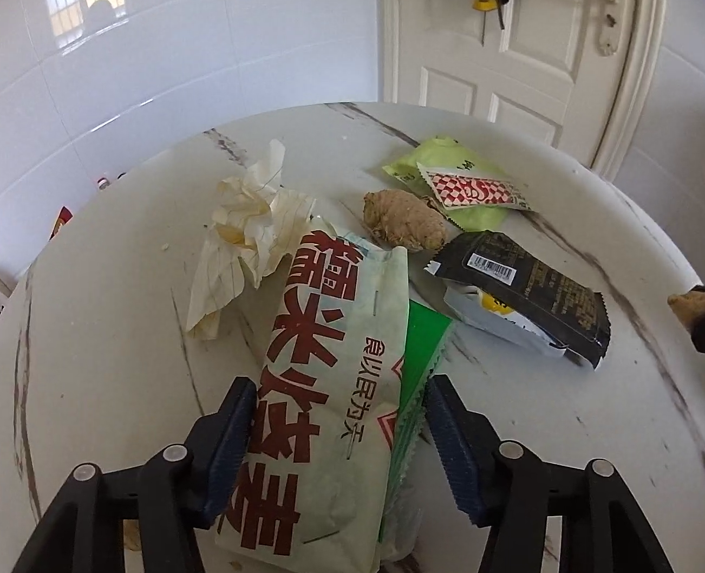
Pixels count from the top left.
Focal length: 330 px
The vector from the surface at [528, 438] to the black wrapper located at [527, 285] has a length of 0.066 m.
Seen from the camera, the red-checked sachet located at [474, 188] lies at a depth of 0.202 m.
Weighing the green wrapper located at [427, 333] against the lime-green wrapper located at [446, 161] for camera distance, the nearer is the green wrapper.
